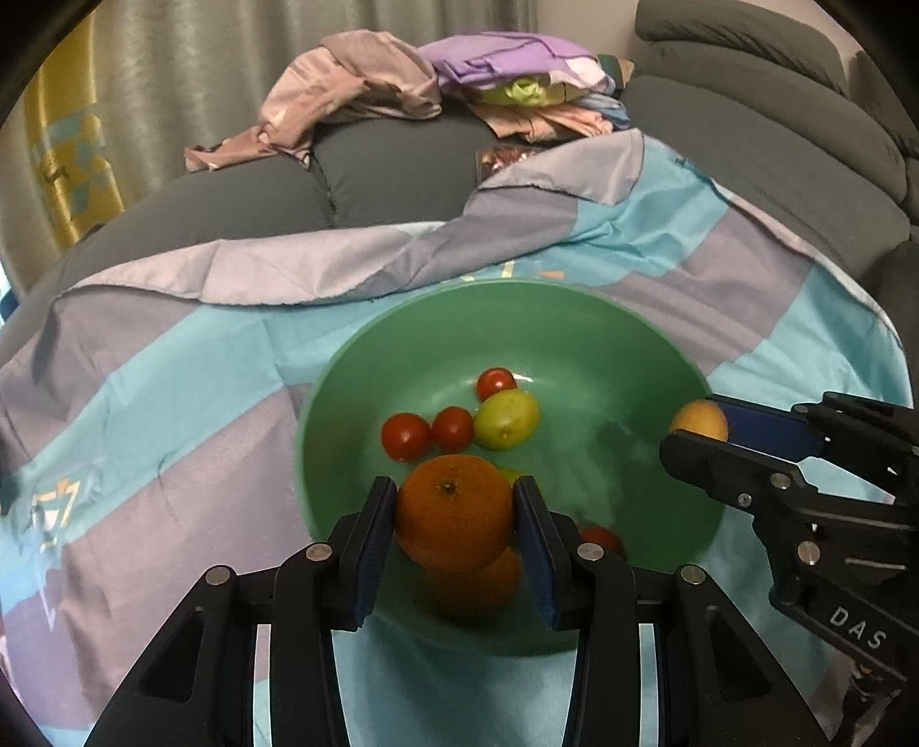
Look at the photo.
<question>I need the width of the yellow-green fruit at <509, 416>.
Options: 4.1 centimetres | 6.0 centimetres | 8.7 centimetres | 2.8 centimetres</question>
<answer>4.1 centimetres</answer>
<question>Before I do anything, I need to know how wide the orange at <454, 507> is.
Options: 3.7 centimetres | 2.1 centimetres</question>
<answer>3.7 centimetres</answer>
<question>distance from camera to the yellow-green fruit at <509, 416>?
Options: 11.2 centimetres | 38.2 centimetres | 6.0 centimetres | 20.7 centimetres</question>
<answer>20.7 centimetres</answer>
